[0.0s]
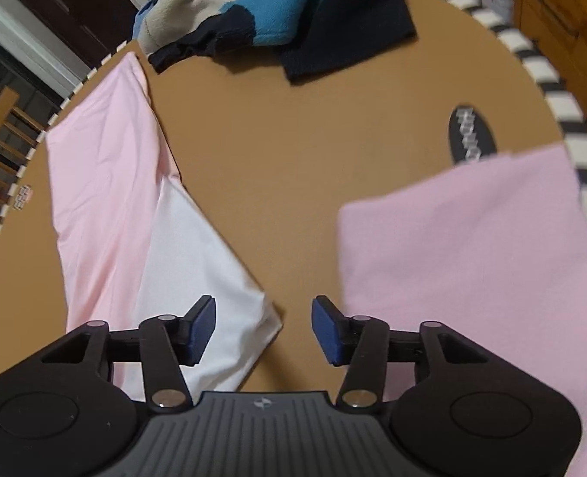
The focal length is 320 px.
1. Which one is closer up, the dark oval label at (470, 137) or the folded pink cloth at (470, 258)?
Of the dark oval label at (470, 137) and the folded pink cloth at (470, 258), the shallower in depth is the folded pink cloth.
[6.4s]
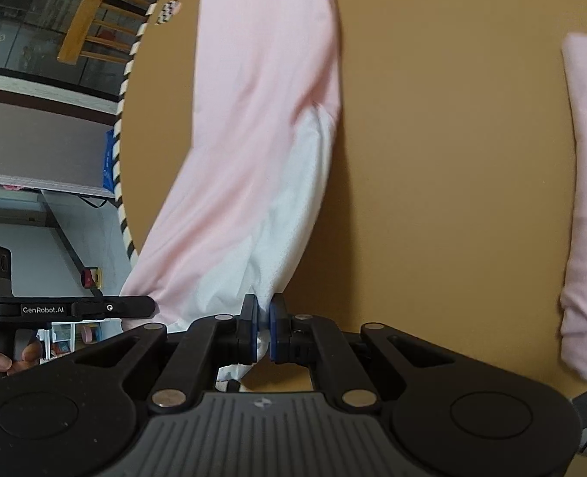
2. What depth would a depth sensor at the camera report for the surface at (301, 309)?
Relative to the camera, the surface at (301, 309) sits at a depth of 274 mm.
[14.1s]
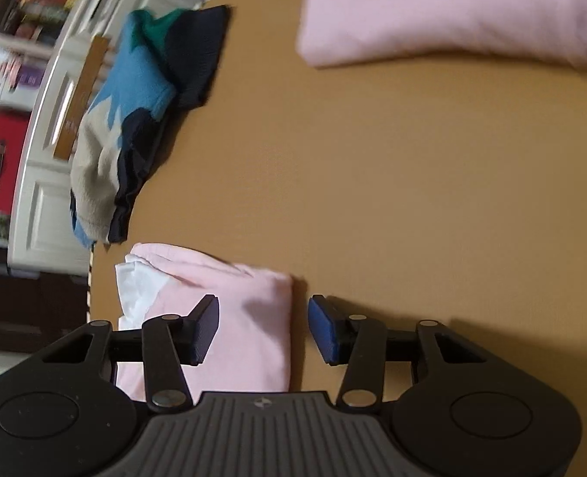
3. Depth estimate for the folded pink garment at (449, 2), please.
The image puts the folded pink garment at (449, 2) at a depth of 99 mm.
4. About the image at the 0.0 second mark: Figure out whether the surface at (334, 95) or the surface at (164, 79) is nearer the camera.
Of the surface at (164, 79) and the surface at (334, 95), the shallower in depth is the surface at (334, 95).
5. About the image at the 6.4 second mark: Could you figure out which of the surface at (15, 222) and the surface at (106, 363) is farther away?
Of the surface at (15, 222) and the surface at (106, 363), the one sitting further away is the surface at (15, 222).
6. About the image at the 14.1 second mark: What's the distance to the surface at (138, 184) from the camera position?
The depth of the surface at (138, 184) is 382 mm.
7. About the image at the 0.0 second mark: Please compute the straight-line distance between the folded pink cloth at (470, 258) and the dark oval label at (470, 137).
The real-world distance between the folded pink cloth at (470, 258) and the dark oval label at (470, 137) is approximately 108 mm.
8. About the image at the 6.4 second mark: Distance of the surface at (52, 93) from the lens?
From the lens, the surface at (52, 93) is about 1197 mm away.
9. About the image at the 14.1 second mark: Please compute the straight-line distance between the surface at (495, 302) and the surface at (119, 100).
The distance of the surface at (495, 302) from the surface at (119, 100) is about 434 mm.
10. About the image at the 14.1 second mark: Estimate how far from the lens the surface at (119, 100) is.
From the lens, the surface at (119, 100) is about 345 mm away.
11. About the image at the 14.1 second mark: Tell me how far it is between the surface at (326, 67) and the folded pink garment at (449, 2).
The direct distance between the surface at (326, 67) and the folded pink garment at (449, 2) works out to 98 mm.
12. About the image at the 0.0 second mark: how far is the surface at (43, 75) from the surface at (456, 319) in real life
Going straight from the surface at (456, 319) to the surface at (43, 75) covers 2493 mm.
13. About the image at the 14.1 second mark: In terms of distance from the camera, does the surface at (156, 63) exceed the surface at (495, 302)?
yes
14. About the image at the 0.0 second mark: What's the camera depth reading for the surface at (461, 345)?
The surface at (461, 345) appears at a camera distance of 76 mm.
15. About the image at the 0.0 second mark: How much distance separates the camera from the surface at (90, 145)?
The camera depth at the surface at (90, 145) is 375 mm.
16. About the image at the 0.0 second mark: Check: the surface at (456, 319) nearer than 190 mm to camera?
yes
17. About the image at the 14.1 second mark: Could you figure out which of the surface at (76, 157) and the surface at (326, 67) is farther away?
Between the surface at (326, 67) and the surface at (76, 157), the one that lies farther from the camera is the surface at (76, 157).
